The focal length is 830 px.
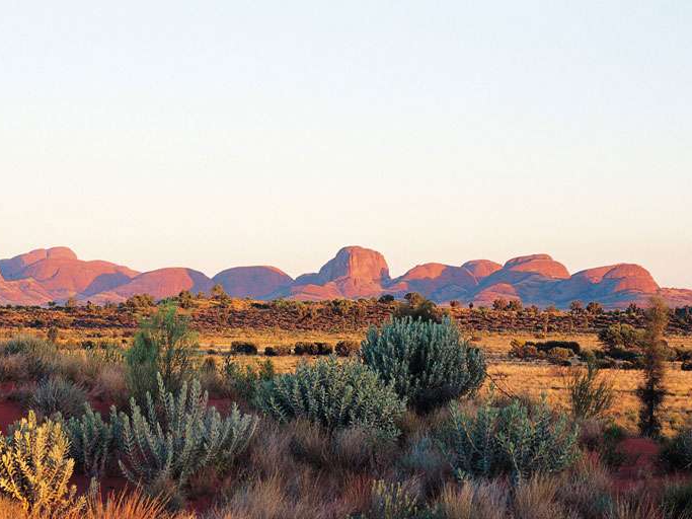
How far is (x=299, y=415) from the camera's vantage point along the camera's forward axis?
9659 millimetres

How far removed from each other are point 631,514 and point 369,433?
116 inches

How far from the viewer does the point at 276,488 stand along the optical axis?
686cm

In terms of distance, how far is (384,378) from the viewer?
461 inches

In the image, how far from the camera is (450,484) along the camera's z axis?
23.1 feet

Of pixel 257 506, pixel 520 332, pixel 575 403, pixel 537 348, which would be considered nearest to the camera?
pixel 257 506

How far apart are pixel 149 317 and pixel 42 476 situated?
16.5 ft

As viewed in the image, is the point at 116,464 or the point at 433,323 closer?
the point at 116,464

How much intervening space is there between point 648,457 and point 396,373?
11.0 ft

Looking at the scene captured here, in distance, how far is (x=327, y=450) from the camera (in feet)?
28.4

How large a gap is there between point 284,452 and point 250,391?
347 centimetres

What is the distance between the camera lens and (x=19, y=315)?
66728 mm

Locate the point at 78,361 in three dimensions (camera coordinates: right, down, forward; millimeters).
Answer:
(-4221, 1610, 12795)

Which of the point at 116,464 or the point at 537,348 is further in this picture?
the point at 537,348

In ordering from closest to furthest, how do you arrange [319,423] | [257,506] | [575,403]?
[257,506], [319,423], [575,403]

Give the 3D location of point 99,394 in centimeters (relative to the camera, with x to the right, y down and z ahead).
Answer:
(-335, 184, 1104)

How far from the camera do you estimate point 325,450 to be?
28.2 ft

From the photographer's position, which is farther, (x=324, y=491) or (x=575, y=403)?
(x=575, y=403)

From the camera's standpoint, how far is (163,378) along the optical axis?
1035 centimetres

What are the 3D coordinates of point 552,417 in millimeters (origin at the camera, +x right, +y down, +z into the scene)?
(2592, 1991, 10712)

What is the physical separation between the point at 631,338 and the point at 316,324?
28257 millimetres

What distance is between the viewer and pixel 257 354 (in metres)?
42.3

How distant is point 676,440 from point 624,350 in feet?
130
